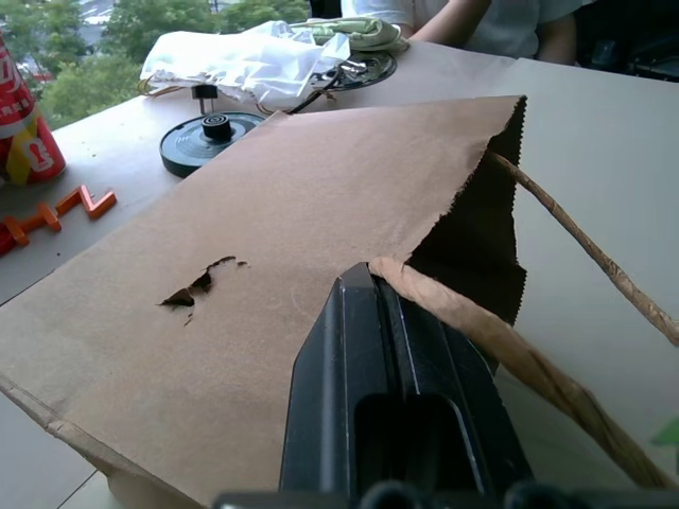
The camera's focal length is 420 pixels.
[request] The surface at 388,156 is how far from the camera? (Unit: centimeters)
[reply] 16.4 cm.
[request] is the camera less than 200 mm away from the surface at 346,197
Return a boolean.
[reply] True
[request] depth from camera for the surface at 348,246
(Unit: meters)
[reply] 0.127 m.
